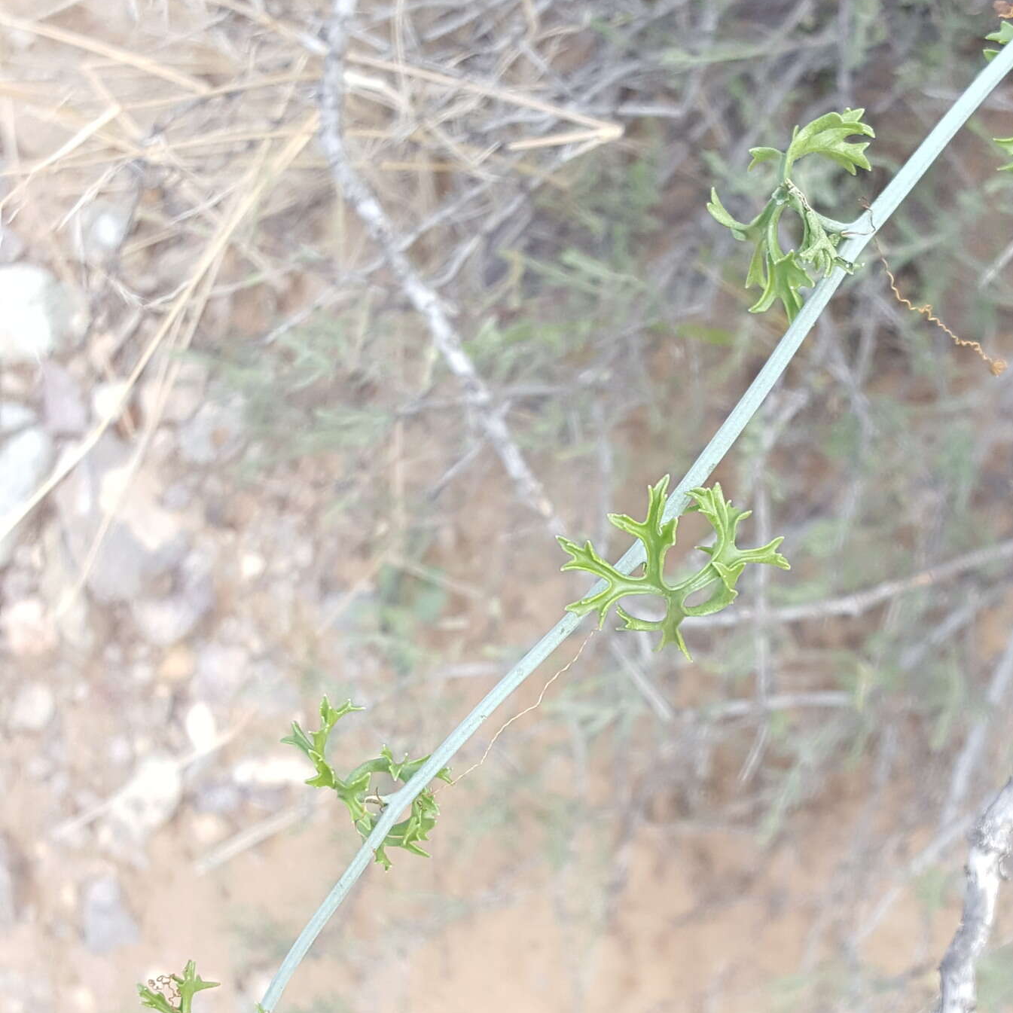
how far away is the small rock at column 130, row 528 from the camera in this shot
62.5 cm
